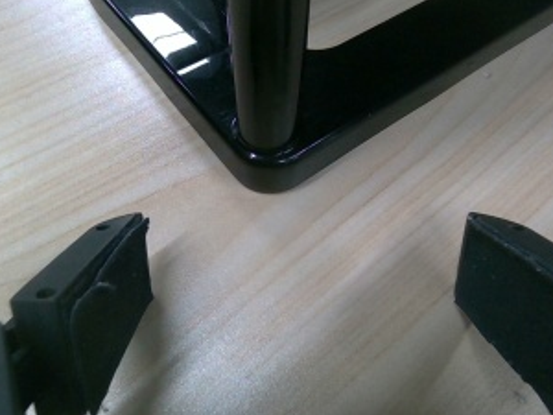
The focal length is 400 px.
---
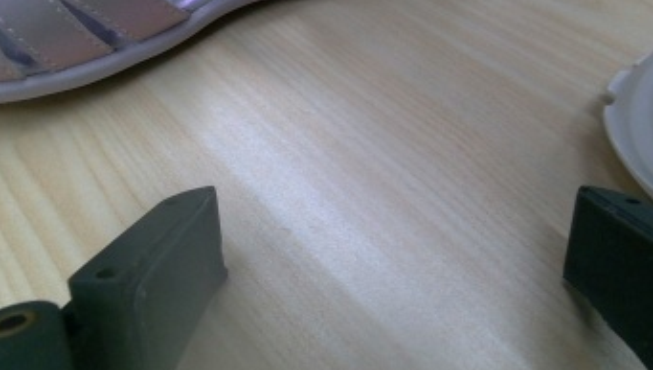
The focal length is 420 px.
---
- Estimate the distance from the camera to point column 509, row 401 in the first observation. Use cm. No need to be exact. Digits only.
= 9
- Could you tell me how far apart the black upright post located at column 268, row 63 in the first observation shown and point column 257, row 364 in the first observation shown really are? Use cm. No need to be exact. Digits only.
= 7
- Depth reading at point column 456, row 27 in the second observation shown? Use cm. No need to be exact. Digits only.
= 14
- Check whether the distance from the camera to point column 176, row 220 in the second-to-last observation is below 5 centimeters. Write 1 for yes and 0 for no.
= 0
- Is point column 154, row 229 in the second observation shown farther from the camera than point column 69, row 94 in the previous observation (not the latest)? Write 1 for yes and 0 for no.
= 0
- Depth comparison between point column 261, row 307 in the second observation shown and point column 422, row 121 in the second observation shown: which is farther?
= point column 422, row 121 in the second observation shown
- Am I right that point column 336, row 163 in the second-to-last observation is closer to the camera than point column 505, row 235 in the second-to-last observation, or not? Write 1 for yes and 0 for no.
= 0
